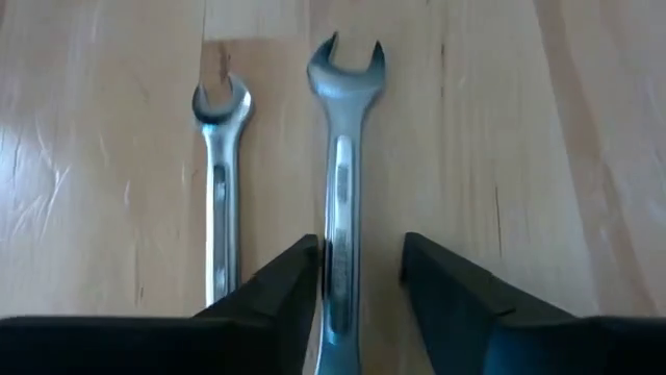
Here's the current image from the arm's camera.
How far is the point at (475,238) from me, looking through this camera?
That's 3.9 inches.
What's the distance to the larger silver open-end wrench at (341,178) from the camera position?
Estimated at 4.0 inches.
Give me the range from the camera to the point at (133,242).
4.1 inches, roughly.
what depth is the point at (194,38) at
That's 4.6 inches.
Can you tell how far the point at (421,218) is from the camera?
Its depth is about 3.9 inches.
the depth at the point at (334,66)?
It's 4.3 inches away.
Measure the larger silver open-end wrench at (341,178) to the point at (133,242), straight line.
Close to 2.7 inches.
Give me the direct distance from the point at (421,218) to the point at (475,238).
Around 0.6 inches.
